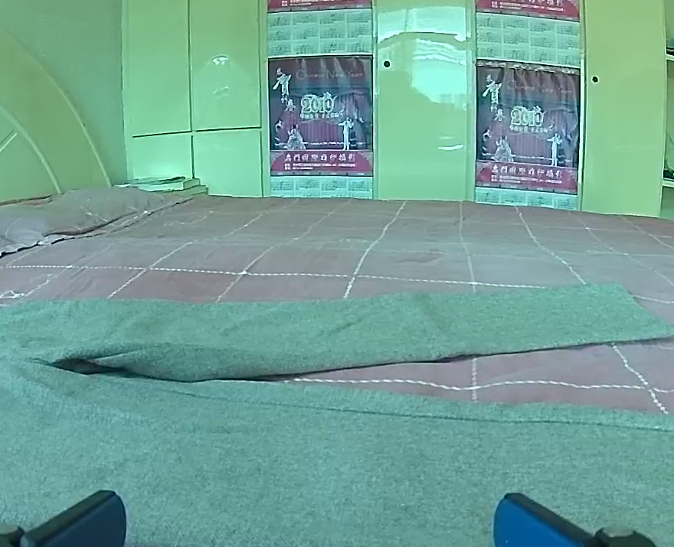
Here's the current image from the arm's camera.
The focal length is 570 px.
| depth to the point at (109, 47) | 2.01 meters |
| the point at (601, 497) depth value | 0.27 meters |
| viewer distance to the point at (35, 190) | 1.58 meters |
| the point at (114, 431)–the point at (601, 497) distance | 0.31 meters |
